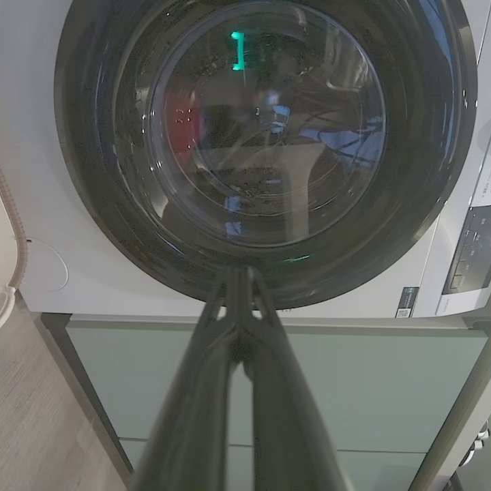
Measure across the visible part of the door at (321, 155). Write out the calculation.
True size ≈ 48.5 cm
Endpoints: (63, 155), (466, 155)
Apparent size = 466 - 63 = 403 px
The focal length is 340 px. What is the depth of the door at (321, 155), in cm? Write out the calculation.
Depth = focal length * true size / apparent size = 340 * 48.5 / 403 = 40.9 cm
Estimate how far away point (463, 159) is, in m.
0.39
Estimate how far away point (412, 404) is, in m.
0.67
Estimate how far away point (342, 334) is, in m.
0.58
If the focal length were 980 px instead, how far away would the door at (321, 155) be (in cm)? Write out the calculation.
Depth = focal length * true size / apparent size = 980 * 48.5 / 403 = 117.9 cm
